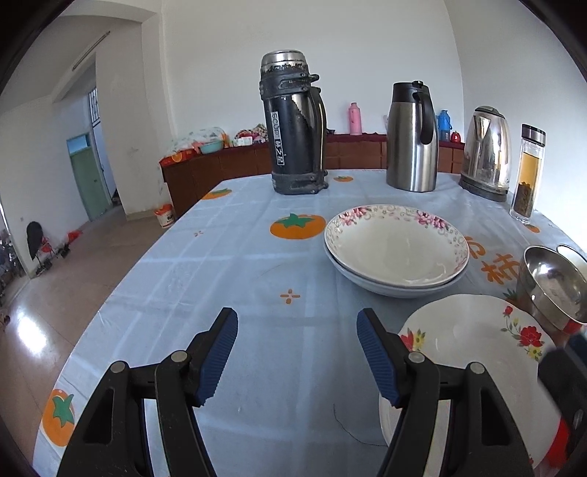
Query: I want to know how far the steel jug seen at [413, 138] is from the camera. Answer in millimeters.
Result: 395
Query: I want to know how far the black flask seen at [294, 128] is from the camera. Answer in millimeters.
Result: 411
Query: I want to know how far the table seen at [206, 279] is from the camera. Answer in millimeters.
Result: 268
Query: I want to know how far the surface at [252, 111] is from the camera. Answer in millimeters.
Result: 2148
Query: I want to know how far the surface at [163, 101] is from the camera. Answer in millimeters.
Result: 2041
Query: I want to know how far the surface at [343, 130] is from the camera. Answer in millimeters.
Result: 2149
